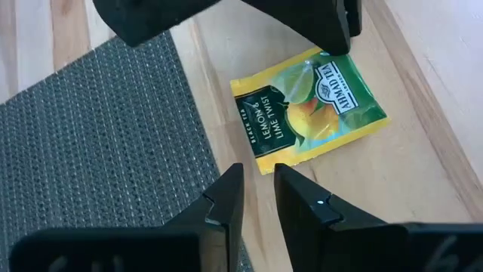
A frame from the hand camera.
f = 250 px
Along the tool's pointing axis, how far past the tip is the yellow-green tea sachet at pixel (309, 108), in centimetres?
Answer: Roughly 4.9 centimetres
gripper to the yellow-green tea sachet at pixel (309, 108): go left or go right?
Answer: Right
